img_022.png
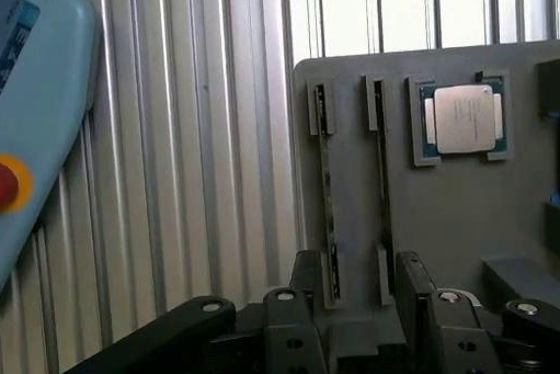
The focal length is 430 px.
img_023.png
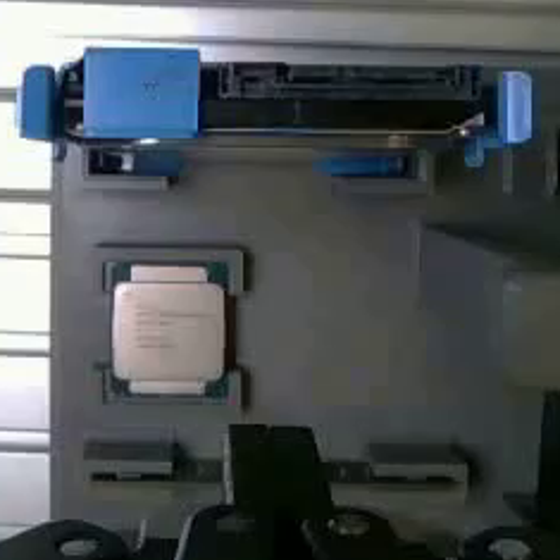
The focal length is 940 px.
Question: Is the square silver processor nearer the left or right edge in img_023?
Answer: Left.

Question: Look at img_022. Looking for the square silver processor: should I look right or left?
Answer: Right.

